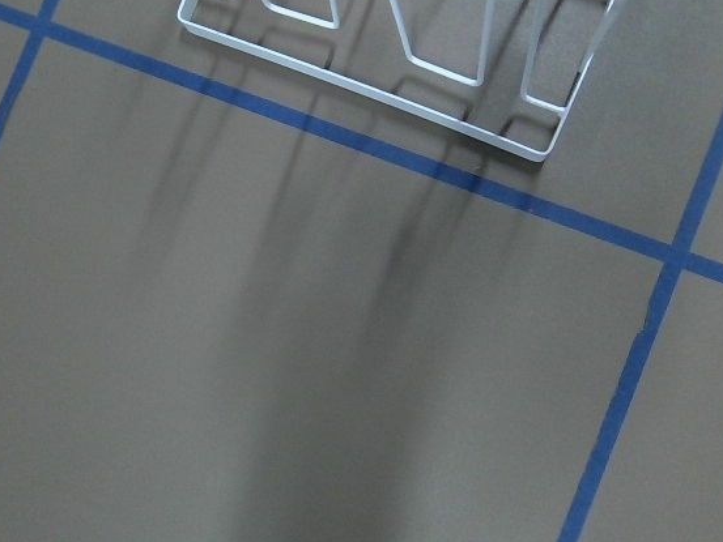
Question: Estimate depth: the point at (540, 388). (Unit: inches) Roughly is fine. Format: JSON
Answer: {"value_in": 13}

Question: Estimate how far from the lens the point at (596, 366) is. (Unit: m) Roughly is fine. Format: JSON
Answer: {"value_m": 0.33}

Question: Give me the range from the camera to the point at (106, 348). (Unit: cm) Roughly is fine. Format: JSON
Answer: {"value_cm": 36}

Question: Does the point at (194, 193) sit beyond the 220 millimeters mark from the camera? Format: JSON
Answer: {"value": true}

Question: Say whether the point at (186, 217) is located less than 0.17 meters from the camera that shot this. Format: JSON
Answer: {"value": false}

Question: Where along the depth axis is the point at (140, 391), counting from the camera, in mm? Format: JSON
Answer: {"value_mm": 353}

